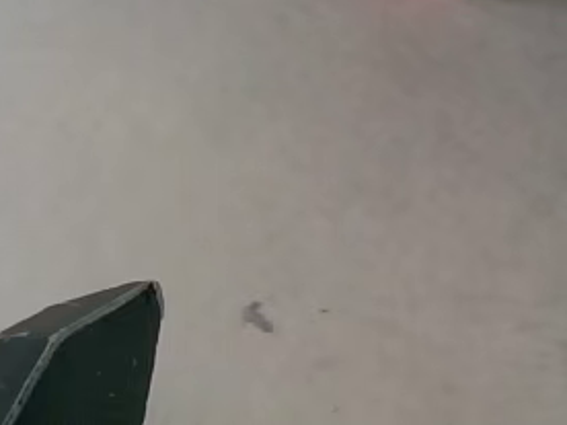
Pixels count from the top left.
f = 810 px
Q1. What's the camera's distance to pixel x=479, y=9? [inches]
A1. 10.1in from the camera.

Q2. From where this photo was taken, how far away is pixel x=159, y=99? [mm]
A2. Looks like 235mm.

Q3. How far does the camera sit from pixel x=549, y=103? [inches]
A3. Estimated at 8.9in.

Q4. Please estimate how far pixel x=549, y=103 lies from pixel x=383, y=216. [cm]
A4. Looks like 6.4cm.

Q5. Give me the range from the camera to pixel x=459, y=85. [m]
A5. Approximately 0.234m.

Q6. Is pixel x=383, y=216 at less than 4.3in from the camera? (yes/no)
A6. No

